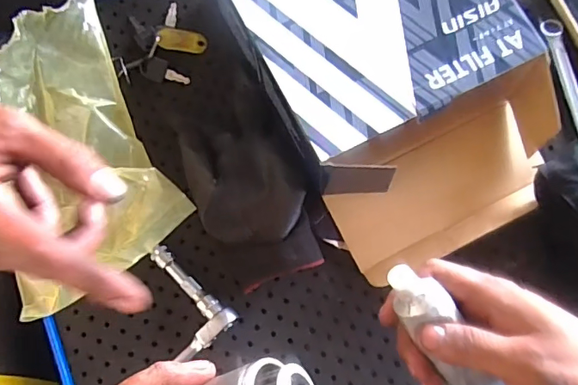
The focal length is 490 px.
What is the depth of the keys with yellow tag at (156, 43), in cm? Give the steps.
Edge pixels: (116, 67), (207, 40)
Real size ≈ 8.9 cm
Size in the image = sqrt((207 - 116)^2 + (67 - 40)^2) = 95 px
Depth = focal length * real size / size in the image = 490 * 8.9 / 95 = 45.9 cm
